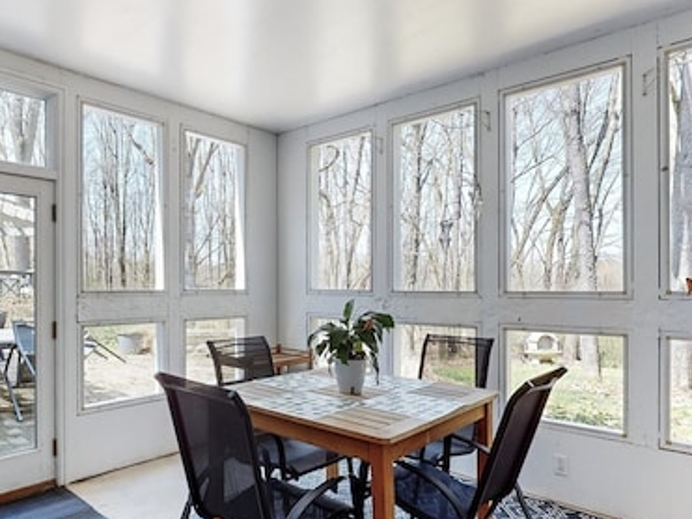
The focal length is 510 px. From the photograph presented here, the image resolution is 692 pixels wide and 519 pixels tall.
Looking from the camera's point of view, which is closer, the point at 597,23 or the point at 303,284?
the point at 597,23

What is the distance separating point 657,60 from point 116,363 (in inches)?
150

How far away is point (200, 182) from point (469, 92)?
216 centimetres

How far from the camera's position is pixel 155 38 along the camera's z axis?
2.85 meters

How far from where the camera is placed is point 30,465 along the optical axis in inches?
115

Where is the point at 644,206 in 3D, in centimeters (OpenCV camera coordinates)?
(161, -28, 312)

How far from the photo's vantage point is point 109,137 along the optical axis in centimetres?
351

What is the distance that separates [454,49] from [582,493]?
2.76m

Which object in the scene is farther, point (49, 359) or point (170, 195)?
point (170, 195)

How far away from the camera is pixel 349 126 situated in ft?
14.4

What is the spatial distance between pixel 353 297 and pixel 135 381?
1.87 metres

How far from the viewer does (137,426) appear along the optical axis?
3518mm

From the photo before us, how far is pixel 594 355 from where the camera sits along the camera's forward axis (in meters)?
3.28

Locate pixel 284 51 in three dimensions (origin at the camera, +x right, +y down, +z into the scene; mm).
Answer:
(-399, -1269, 3147)

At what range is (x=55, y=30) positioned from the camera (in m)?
2.68

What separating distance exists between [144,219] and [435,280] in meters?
2.25

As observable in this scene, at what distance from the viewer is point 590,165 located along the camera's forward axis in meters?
3.36

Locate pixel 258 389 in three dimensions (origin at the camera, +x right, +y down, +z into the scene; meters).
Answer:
(-0.47, 0.68, 2.58)

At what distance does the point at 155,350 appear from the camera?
147 inches

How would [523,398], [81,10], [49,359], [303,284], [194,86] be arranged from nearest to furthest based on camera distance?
[523,398], [81,10], [49,359], [194,86], [303,284]

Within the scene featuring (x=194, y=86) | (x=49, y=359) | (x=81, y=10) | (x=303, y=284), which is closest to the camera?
(x=81, y=10)

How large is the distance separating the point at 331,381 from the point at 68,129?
237cm

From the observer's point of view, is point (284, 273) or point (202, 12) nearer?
point (202, 12)
